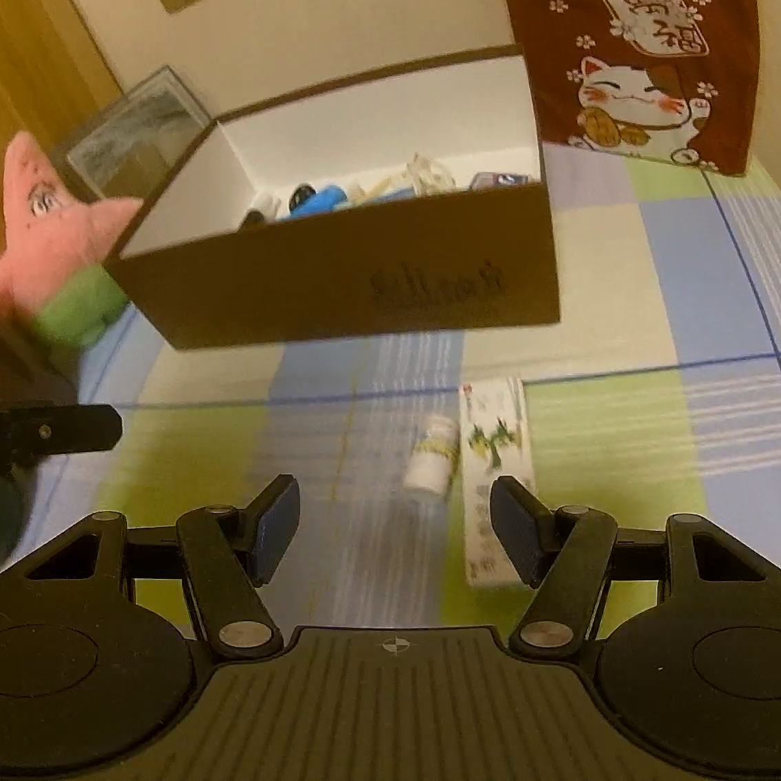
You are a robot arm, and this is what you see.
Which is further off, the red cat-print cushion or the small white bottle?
red cat-print cushion
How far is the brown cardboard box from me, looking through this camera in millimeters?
353
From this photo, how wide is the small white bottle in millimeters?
27
